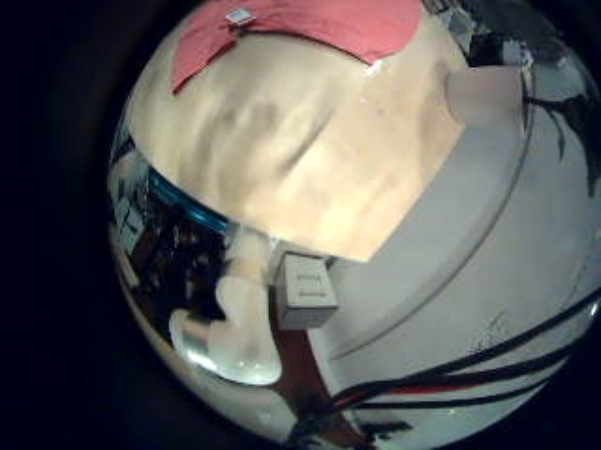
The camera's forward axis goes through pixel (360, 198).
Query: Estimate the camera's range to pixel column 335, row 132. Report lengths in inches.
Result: 9.7 inches
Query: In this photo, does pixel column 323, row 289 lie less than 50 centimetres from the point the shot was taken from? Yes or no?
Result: no
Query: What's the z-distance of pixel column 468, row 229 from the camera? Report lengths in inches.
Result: 23.7 inches
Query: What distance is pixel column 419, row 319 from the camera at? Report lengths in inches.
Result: 22.6 inches
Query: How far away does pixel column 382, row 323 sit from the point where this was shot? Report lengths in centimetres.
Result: 71.0 centimetres
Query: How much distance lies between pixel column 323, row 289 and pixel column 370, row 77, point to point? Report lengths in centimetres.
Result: 130.6 centimetres
